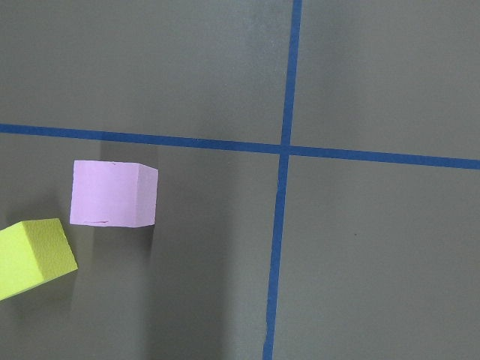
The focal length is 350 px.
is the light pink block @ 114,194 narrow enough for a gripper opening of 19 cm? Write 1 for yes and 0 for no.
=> 1
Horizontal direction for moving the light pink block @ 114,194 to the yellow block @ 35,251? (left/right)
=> left
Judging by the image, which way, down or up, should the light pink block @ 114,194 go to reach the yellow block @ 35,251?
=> down
